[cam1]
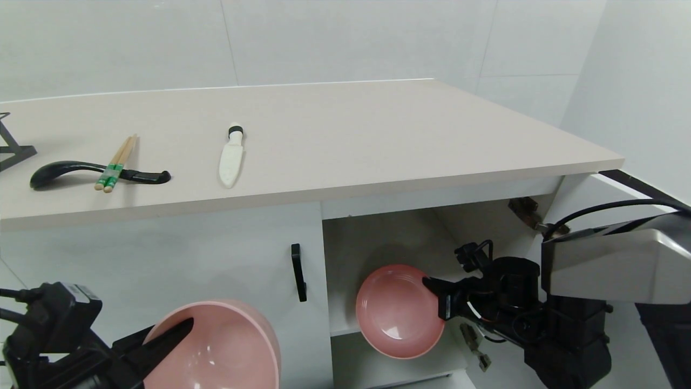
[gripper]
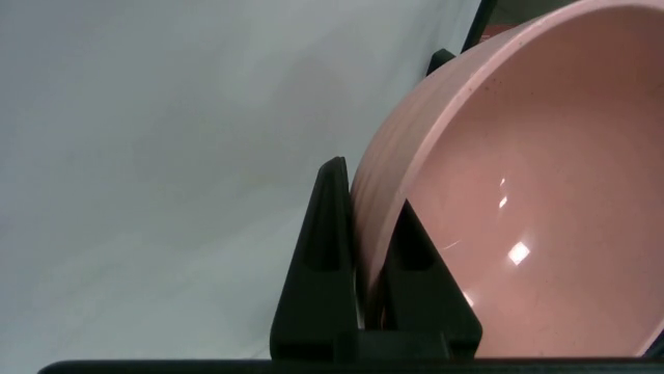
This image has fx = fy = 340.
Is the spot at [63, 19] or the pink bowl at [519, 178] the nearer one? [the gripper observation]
The spot at [63, 19].

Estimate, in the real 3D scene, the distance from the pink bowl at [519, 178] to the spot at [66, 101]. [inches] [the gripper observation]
6.9 inches.

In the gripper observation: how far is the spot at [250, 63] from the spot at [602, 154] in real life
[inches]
5.9 inches.

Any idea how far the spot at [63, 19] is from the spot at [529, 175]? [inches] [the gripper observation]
6.9 inches.

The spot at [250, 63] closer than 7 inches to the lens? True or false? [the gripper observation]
True.

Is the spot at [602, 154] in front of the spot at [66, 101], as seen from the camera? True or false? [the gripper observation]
False.

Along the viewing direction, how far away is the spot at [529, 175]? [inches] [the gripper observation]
6.0 inches.

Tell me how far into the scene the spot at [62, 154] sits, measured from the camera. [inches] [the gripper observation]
4.4 inches.

